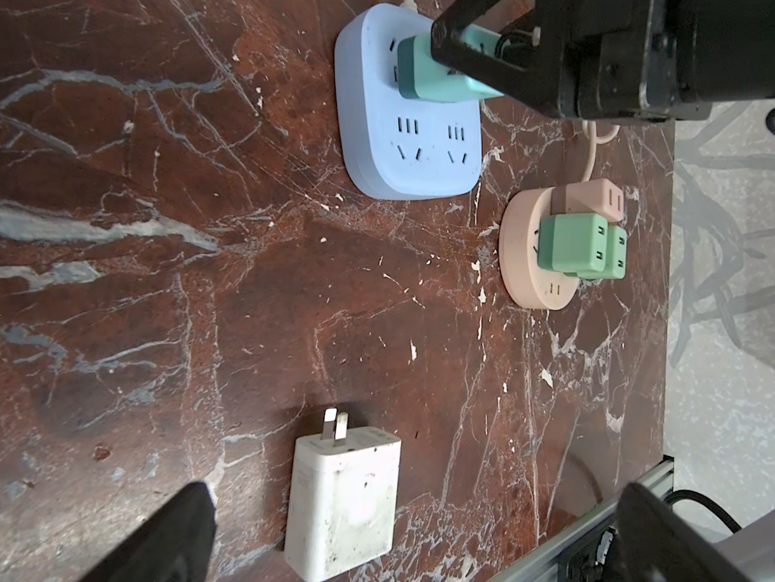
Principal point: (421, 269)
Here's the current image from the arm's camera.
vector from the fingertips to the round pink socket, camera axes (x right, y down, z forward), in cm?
(9.6, -4.8, 24.8)
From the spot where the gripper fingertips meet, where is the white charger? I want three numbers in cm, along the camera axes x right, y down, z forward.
(-3.8, 5.8, 11.4)
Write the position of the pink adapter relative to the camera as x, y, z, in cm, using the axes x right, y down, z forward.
(13.7, -5.4, 32.8)
